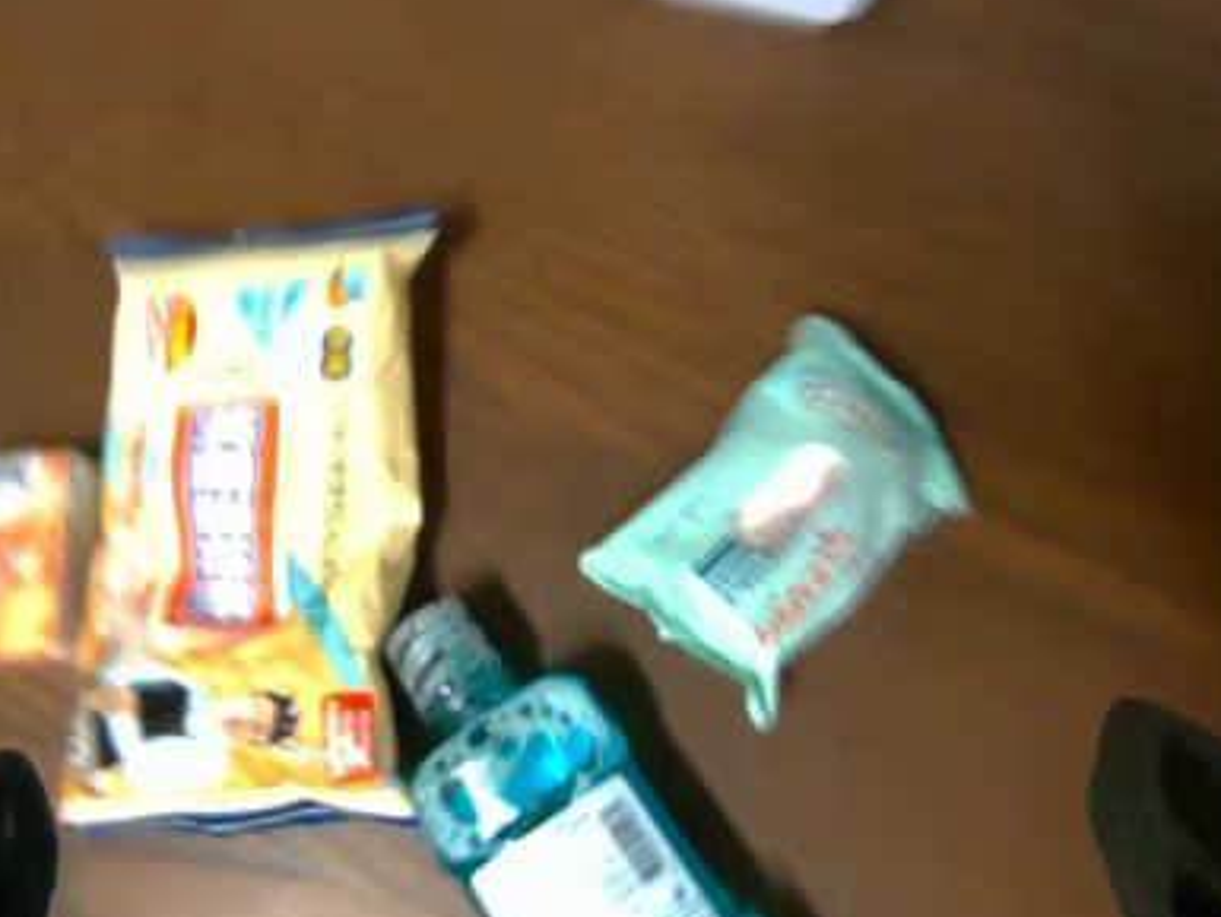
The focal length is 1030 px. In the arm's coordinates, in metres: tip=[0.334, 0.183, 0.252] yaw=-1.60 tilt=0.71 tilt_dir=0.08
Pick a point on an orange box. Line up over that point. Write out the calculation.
Orange box: at (20, 518)
Going straight down, the gripper lands at: (615, 761)
Error right in the picture: about -0.209 m
Error up in the picture: about 0.080 m
Picture right, in the arm's axes = (cos(yaw), sin(yaw)) = (cos(-1.60), sin(-1.60)) = (-0.029, -1.000)
Picture up, in the arm's axes = (-sin(yaw), cos(yaw)) = (1.000, -0.029)
Move = error right * picture right + error up * picture up = -0.209 * (-0.029, -1.000) + 0.080 * (1.000, -0.029) = (0.086, 0.207) m
Goal = tip + move = (0.334, 0.183) + (0.086, 0.207) = (0.420, 0.390) m
Distance to move = sqrt(0.086^2 + 0.207^2) = 0.224 m
Lined up already (within 0.02 m)? 0.224 >= 0.02, so no
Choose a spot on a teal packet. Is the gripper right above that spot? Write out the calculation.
Teal packet: at (753, 556)
Going straight down, the gripper lands at: (615, 761)
Error right in the picture: about 0.045 m
Error up in the picture: about 0.062 m
Picture right, in the arm's axes = (cos(yaw), sin(yaw)) = (cos(-1.60), sin(-1.60)) = (-0.029, -1.000)
Picture up, in the arm's axes = (-sin(yaw), cos(yaw)) = (1.000, -0.029)
Move = error right * picture right + error up * picture up = 0.045 * (-0.029, -1.000) + 0.062 * (1.000, -0.029) = (0.061, -0.047) m
Goal = tip + move = (0.334, 0.183) + (0.061, -0.047) = (0.395, 0.136) m
Distance to move = sqrt(0.061^2 + (-0.047)^2) = 0.077 m
Lined up (within 0.02 m)? 0.077 >= 0.02, so no
